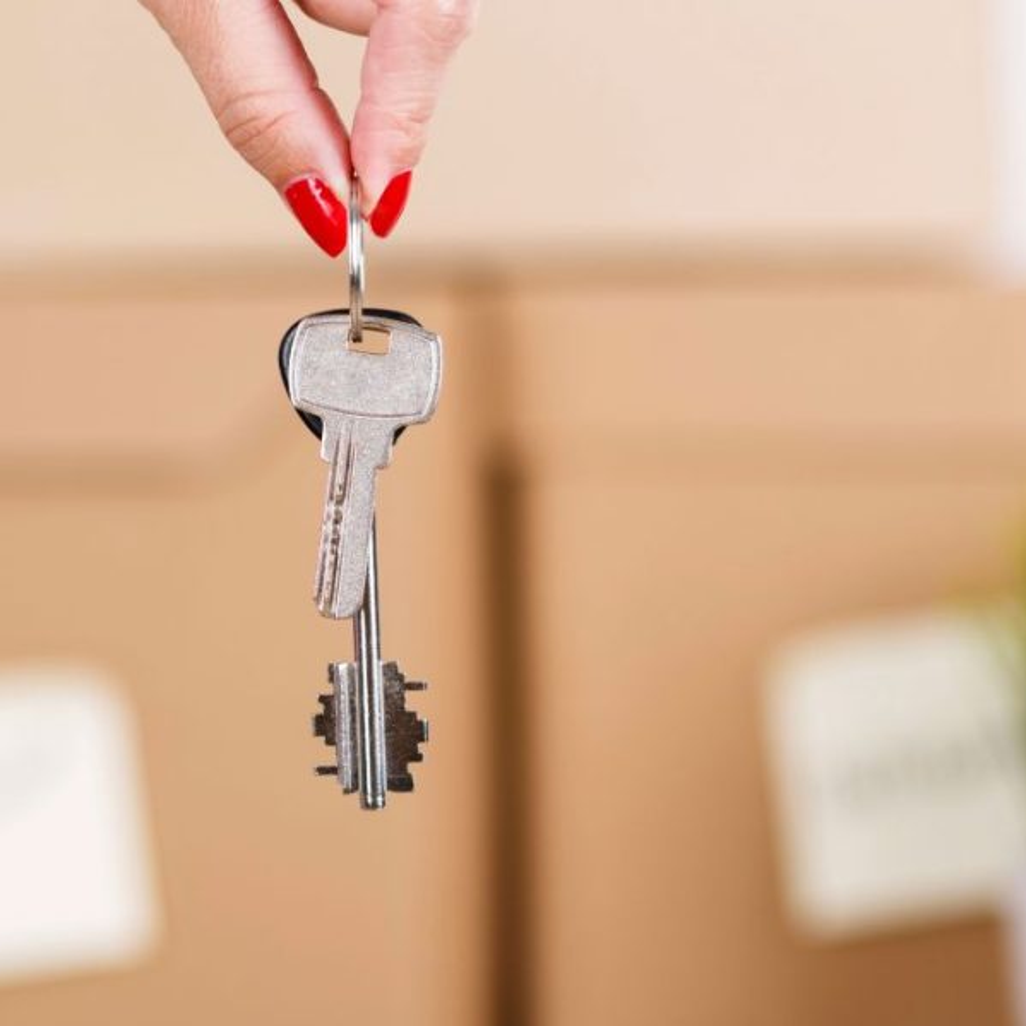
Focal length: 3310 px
As the crow flies, the brown cardboard box at pixel (x=752, y=559) to the metal key ring at pixel (x=357, y=261) is 28.8 cm.
The estimated length of the metal key ring at pixel (x=357, y=261) is 3.3 cm.
Of the bunch of keys at pixel (x=358, y=439) and the brown cardboard box at pixel (x=752, y=559), the camera is farther from the brown cardboard box.
